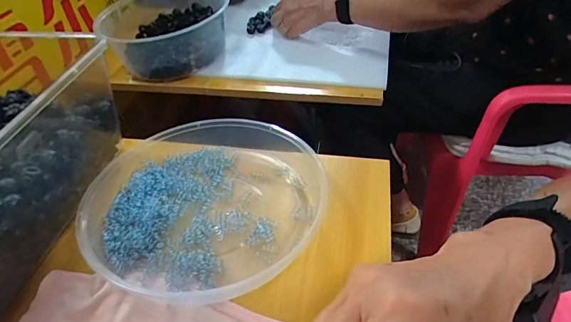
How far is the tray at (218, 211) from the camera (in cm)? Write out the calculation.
Opposite edges: (77, 211), (324, 211)
Actual size ~ 25.3 cm
Size in pixels = 324 - 77 = 247 px
Focal length ~ 390 px
Depth = focal length * actual size / size in pixels = 390 * 25.3 / 247 = 39.9 cm
